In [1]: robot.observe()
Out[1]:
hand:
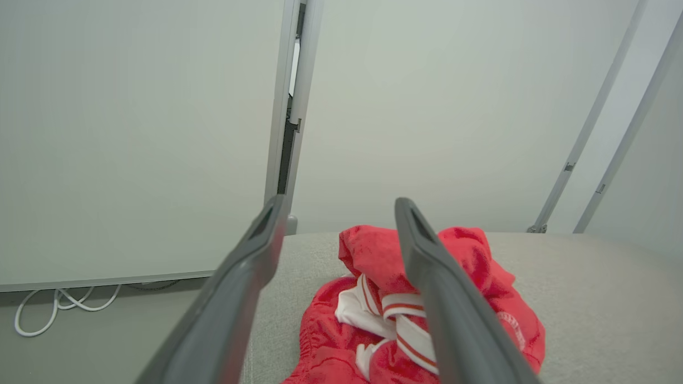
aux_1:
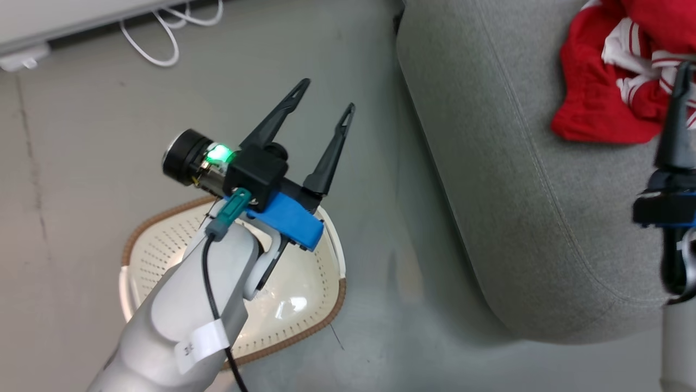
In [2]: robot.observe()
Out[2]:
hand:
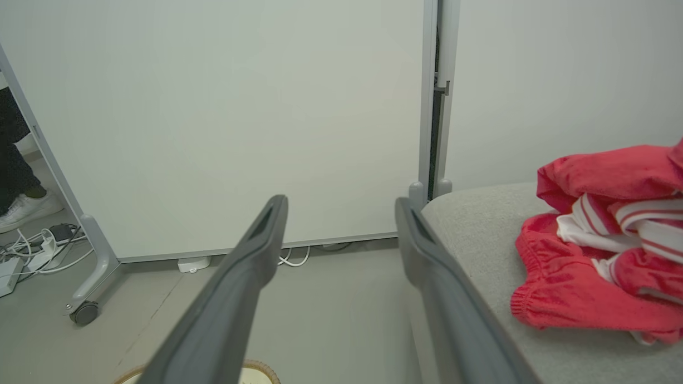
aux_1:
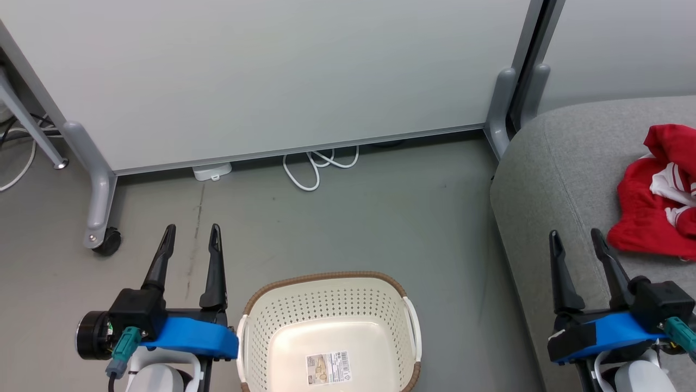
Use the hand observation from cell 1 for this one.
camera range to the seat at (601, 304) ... 399 mm.
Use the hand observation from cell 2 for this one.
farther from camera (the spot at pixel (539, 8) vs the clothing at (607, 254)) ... The spot at pixel (539, 8).
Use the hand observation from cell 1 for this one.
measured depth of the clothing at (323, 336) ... 232 mm.
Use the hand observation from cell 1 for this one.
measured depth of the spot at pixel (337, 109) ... 655 mm.
